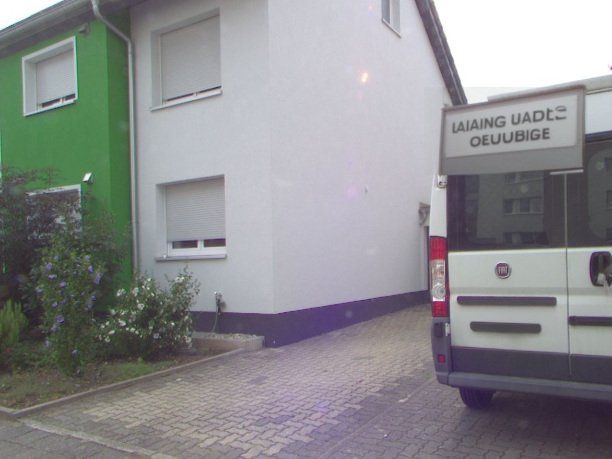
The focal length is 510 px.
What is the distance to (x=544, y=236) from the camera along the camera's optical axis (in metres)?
3.47

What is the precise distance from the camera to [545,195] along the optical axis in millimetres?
3544

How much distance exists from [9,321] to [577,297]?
22.4ft

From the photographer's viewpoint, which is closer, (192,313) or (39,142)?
(192,313)

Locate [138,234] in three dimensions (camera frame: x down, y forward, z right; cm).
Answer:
(11, 970, -309)

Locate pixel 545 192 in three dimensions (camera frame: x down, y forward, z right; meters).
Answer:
(-0.24, 3.50, 1.66)

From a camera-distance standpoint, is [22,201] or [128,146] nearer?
[22,201]

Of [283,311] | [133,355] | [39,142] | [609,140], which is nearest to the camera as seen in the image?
[609,140]

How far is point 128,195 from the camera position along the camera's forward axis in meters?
9.71

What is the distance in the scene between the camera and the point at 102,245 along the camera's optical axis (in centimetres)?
800

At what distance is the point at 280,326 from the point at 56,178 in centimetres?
455

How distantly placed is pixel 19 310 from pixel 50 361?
2.71ft

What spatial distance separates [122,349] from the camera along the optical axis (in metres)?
7.23

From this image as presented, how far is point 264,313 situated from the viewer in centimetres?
808

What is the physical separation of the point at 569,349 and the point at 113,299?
302 inches

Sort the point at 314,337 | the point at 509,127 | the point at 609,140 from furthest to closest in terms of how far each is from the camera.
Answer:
the point at 314,337 → the point at 509,127 → the point at 609,140

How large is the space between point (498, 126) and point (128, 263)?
7.61 m

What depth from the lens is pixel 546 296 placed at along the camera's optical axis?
350 cm

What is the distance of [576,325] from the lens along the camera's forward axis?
3317 millimetres

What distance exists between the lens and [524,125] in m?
3.68

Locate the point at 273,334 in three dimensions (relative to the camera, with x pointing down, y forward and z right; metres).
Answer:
(1.58, 7.96, -0.50)

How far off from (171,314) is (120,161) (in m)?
3.65
